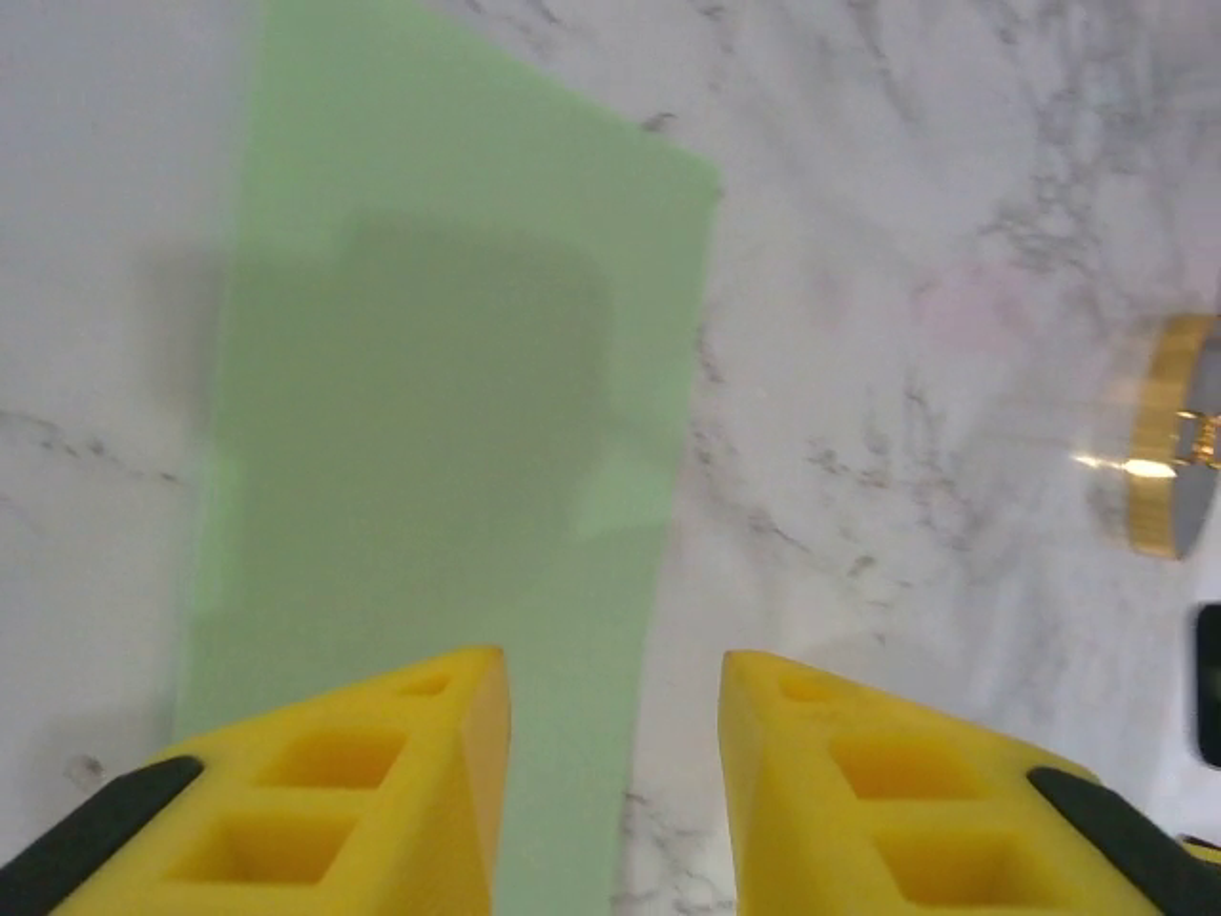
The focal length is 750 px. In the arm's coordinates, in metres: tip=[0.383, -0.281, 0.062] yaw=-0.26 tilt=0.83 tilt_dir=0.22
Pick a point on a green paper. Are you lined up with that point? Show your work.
Green paper: at (468, 268)
Spot straight below the gripper: (420, 588)
Error right in the picture ≈ 0.010 m
Error up in the picture ≈ 0.055 m
Picture right, in the arm's axes = (cos(yaw), sin(yaw)) = (cos(-0.26), sin(-0.26)) = (0.966, -0.257)
Picture up, in the arm's axes = (-sin(yaw), cos(yaw)) = (0.257, 0.966)
Move = error right * picture right + error up * picture up = 0.010 * (0.966, -0.257) + 0.055 * (0.257, 0.966) = (0.024, 0.051) m
Target = tip + move = (0.383, -0.281) + (0.024, 0.051) = (0.407, -0.230) m
Length of the move = sqrt(0.024^2 + 0.051^2) = 0.056 m
Lined up (within 0.02 m)? 0.056 >= 0.02, so no
